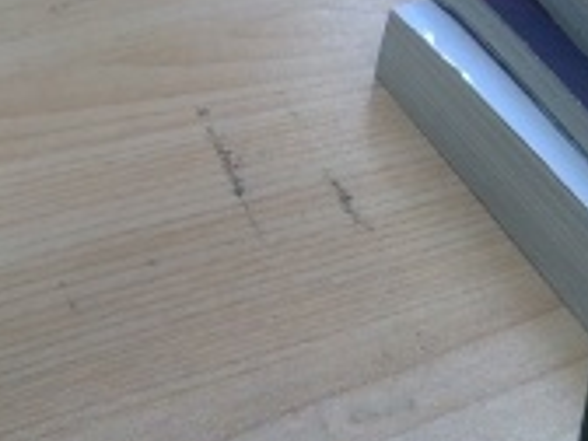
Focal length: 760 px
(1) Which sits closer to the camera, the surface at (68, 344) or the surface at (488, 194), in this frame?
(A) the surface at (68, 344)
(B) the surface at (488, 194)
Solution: A
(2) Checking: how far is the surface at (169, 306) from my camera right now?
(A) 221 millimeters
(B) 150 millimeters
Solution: B
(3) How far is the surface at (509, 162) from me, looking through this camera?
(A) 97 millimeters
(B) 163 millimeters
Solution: B
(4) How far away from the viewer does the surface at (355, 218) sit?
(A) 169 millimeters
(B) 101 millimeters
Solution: A
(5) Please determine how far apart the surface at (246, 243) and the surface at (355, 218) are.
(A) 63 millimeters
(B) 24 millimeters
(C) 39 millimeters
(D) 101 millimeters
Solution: B
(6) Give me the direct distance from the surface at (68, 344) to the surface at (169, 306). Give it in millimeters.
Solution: 22 millimeters
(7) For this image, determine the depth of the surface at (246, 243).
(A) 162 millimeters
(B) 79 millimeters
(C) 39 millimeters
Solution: A
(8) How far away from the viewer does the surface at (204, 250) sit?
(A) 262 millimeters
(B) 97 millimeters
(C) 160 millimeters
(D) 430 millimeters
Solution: C
